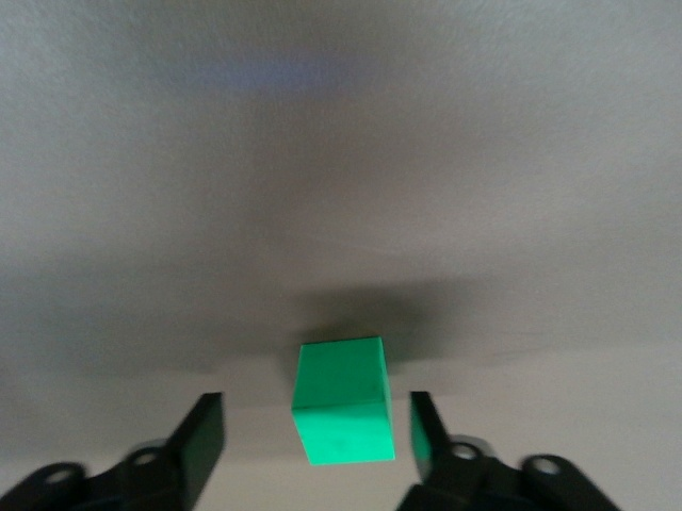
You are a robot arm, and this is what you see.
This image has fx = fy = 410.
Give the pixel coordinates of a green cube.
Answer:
[341, 409]
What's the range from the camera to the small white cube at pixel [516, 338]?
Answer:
No small white cube in view, so I can't say.
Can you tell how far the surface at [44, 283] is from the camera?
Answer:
16.9 centimeters
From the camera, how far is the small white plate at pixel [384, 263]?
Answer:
I'd need a view that shows the small white plate, and this one doesn't.
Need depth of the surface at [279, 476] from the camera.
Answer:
23.5 centimeters
